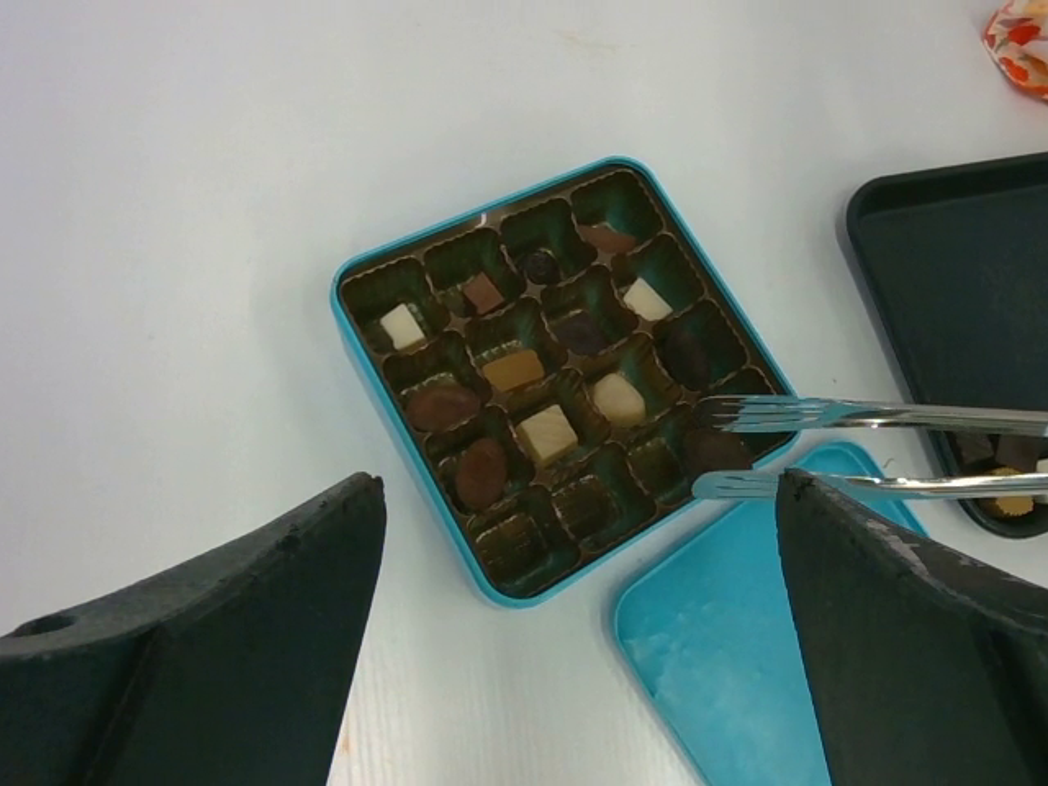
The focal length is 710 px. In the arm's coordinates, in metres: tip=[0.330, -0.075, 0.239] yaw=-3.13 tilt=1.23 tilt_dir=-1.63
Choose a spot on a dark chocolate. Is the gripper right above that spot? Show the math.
Dark chocolate: pixel (482, 467)
Going straight down, the gripper lands at: (507, 576)
Gap right in the image ≈ -0.014 m
Gap up in the image ≈ 0.051 m
Image right, in the arm's axes = (cos(yaw), sin(yaw)) = (cos(-3.13), sin(-3.13)) = (-1.000, -0.012)
Image up, in the arm's axes = (-sin(yaw), cos(yaw)) = (0.012, -1.000)
Move = gap right × image right + gap up × image up = -0.014 × (-1.000, -0.012) + 0.051 × (0.012, -1.000) = (0.015, -0.051) m
Goal = tip + move = (0.330, -0.075) + (0.015, -0.051) = (0.345, -0.126) m
Distance to move = √(0.015² + (-0.051)²) = 0.053 m
Lined up (within 0.02 m)? 0.053 ≥ 0.02, so no
